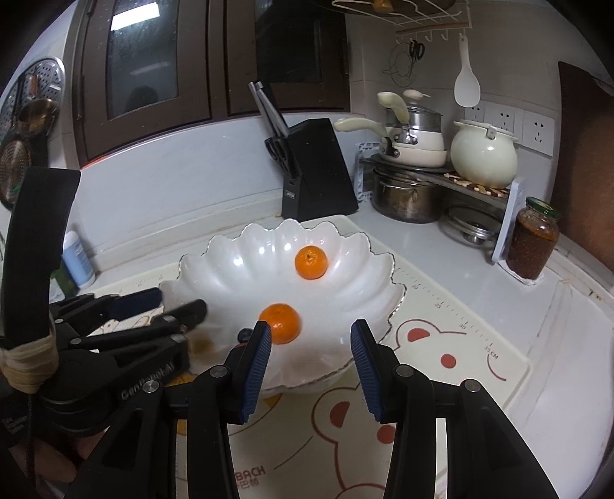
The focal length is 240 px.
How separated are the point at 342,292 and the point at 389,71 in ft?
2.130

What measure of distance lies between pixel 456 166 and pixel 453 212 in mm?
104

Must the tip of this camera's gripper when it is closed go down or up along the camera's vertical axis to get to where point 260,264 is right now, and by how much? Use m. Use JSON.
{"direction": "up", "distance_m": 0.036}

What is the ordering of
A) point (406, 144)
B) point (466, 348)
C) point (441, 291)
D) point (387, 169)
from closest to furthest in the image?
point (466, 348), point (441, 291), point (406, 144), point (387, 169)

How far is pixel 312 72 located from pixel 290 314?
64.3 centimetres

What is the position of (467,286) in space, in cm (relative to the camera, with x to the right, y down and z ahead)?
(26.0, 3.8, 32.9)

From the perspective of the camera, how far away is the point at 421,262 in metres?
0.392

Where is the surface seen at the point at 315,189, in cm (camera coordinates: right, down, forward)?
(1.0, -15.7, 48.2)

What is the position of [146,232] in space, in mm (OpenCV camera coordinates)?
(-383, -75, 452)

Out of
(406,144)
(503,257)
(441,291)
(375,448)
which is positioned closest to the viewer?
(375,448)

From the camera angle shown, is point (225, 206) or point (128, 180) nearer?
point (128, 180)

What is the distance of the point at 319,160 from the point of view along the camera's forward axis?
45.1 centimetres

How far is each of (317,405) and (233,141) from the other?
20.36 inches

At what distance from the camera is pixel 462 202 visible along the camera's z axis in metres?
0.501

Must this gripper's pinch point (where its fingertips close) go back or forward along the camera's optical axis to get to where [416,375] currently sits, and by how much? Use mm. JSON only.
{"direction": "back", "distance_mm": 54}

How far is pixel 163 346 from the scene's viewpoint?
9.5 cm

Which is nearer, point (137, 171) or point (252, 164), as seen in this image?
point (137, 171)

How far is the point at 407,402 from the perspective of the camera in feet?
0.199

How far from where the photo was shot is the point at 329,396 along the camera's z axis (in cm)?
20.7

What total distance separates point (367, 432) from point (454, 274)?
0.305 meters

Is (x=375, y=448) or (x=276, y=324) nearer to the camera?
(x=375, y=448)

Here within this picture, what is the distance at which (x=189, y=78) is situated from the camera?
0.375 meters

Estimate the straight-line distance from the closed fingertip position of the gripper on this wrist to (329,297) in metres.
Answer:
0.191

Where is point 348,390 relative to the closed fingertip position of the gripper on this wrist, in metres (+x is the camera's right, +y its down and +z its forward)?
(0.037, 0.090, 0.083)

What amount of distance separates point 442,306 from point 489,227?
0.872 ft

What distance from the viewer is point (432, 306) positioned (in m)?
0.300

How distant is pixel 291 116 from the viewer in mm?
503
